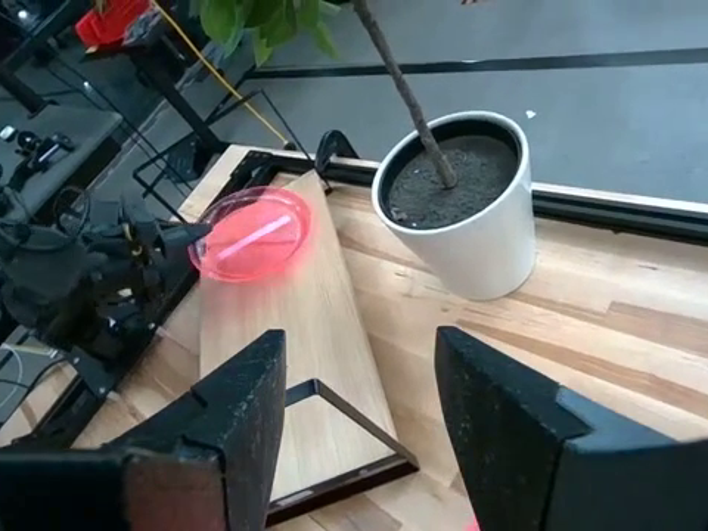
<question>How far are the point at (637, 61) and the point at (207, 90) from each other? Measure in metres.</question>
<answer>About 2.75 metres, straight-line.</answer>
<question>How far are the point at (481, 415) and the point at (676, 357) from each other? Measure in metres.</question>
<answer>About 0.38 metres, straight-line.</answer>
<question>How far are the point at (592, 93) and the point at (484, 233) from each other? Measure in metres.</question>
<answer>About 1.69 metres, straight-line.</answer>
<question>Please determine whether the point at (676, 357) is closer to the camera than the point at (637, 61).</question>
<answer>yes</answer>
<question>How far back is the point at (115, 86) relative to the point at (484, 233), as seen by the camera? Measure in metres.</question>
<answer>Something like 2.98 metres.</answer>
